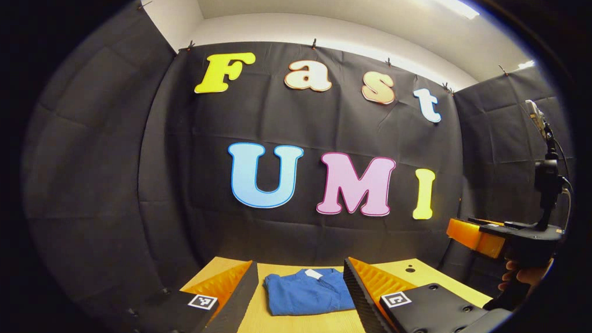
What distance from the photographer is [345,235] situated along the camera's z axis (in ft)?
2.549

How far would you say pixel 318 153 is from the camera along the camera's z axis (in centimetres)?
81.0

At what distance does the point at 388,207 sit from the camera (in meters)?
0.791

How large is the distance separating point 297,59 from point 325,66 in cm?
15.3

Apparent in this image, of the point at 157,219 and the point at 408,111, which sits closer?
the point at 157,219

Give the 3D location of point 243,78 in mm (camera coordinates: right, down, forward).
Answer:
(-250, -487, 784)

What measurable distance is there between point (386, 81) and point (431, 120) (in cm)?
37.0

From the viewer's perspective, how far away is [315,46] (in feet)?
2.911

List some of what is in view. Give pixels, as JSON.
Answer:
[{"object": "blue garment", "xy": [307, 292]}]

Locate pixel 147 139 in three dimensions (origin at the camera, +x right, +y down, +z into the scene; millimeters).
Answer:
(-679, -160, 644)

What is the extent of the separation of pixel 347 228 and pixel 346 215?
0.071 metres

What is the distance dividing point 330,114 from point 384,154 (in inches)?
13.11

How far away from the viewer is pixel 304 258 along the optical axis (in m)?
0.740

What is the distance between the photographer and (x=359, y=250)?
30.61 inches

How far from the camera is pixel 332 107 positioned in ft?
2.714

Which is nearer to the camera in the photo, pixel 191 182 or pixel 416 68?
pixel 191 182

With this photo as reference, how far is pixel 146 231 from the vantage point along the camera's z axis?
57.8 centimetres
